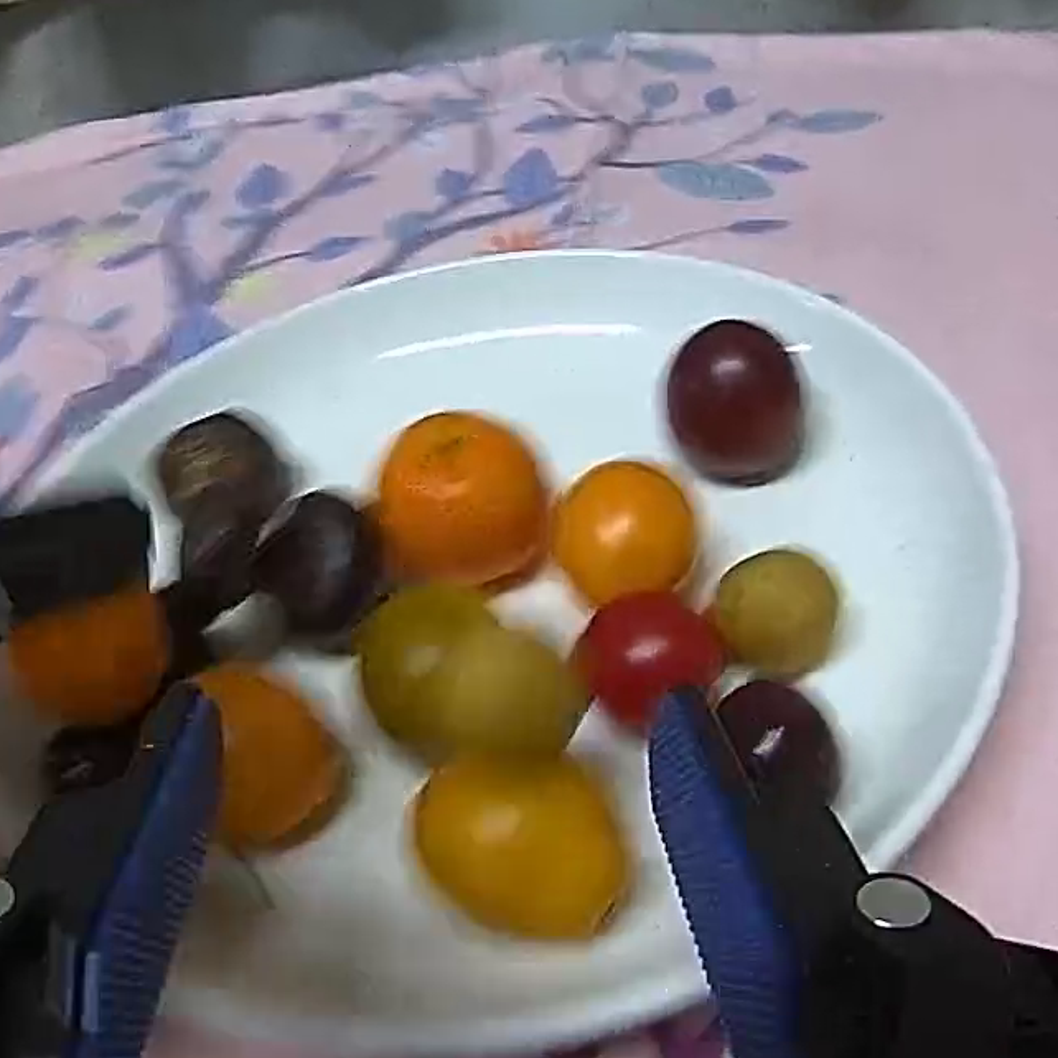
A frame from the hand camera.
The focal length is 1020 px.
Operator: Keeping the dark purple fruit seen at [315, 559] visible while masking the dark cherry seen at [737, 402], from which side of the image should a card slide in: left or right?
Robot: Right
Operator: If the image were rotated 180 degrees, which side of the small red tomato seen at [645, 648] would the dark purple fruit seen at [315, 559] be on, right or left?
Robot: Right
